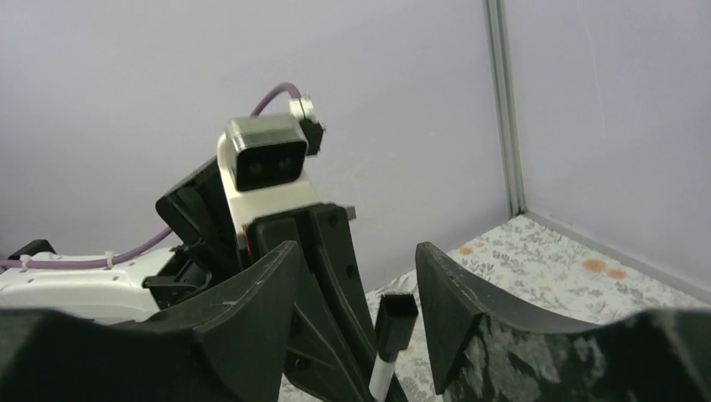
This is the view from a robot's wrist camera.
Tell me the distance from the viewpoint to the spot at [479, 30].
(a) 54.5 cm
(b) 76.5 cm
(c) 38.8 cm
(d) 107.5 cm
(b)
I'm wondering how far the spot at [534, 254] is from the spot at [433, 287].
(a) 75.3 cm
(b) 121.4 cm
(a)
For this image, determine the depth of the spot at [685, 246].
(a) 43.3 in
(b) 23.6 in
(b)
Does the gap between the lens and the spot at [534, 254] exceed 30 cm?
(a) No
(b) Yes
(b)
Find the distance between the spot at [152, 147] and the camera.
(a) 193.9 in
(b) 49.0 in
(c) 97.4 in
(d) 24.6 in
(d)
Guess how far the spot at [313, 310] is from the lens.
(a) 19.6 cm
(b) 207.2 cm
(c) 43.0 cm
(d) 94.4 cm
(a)
